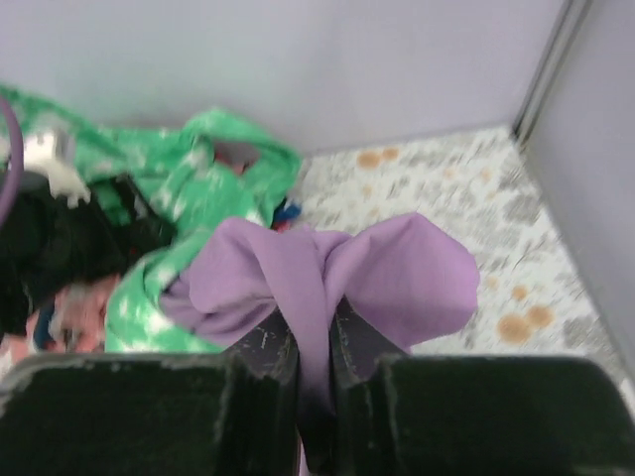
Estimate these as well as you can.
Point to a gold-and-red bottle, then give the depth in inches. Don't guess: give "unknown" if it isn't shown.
unknown
